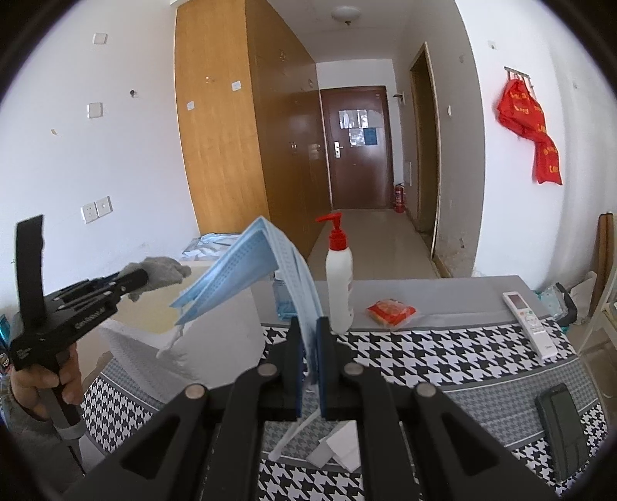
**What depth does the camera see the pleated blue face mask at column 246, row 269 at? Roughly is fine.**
Relative to the camera, the pleated blue face mask at column 246, row 269 sits at a depth of 5 inches.

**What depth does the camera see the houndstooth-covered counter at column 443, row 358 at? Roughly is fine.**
Relative to the camera, the houndstooth-covered counter at column 443, row 358 sits at a depth of 12 inches.

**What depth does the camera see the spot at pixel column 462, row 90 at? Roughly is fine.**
Relative to the camera, the spot at pixel column 462, row 90 sits at a depth of 36 inches.

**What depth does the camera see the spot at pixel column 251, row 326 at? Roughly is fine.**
Relative to the camera, the spot at pixel column 251, row 326 sits at a depth of 13 inches.

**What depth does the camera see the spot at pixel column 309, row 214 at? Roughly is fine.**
Relative to the camera, the spot at pixel column 309, row 214 sits at a depth of 95 inches.

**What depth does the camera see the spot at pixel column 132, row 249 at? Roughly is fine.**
Relative to the camera, the spot at pixel column 132, row 249 sits at a depth of 41 inches.

